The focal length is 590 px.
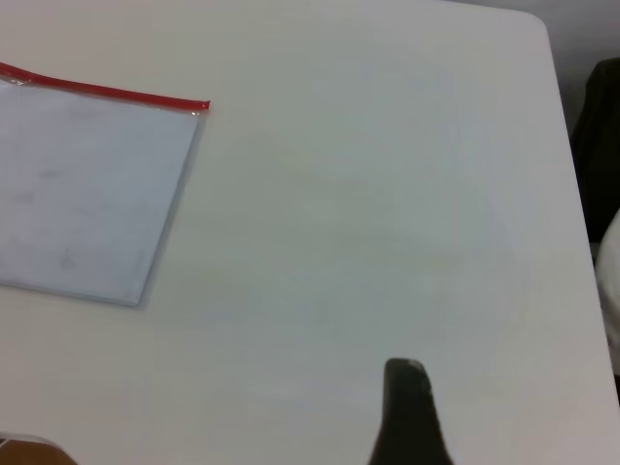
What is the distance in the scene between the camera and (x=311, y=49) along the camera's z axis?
2.265 ft

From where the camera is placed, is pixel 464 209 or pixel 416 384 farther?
pixel 464 209

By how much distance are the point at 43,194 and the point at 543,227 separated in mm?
474

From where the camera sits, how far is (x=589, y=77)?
2.675 feet

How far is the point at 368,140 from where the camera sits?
0.621m

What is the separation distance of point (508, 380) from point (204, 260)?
0.278 metres

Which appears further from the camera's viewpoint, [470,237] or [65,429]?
[470,237]

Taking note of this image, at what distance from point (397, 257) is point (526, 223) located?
0.137 metres

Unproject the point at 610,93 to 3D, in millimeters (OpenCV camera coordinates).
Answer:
(387, -180, 776)

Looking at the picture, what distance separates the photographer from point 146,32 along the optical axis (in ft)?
2.238

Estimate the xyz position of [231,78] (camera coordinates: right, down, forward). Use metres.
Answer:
(-0.086, -0.169, 0.654)

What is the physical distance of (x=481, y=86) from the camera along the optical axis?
2.226 ft

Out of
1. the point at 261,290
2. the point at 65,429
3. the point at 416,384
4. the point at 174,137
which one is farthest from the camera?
the point at 174,137

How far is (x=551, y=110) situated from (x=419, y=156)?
171mm

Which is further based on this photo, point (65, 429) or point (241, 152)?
point (241, 152)

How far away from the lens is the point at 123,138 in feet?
1.953

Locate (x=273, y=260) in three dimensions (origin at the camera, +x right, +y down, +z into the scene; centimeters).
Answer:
(-3.3, 2.6, 53.5)

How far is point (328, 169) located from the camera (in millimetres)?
597

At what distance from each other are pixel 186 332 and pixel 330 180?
0.207 m

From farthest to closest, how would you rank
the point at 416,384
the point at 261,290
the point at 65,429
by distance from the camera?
the point at 261,290
the point at 65,429
the point at 416,384

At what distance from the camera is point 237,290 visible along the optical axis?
1.693 feet

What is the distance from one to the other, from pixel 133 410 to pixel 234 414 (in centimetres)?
7.7

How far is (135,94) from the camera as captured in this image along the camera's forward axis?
2.062 ft
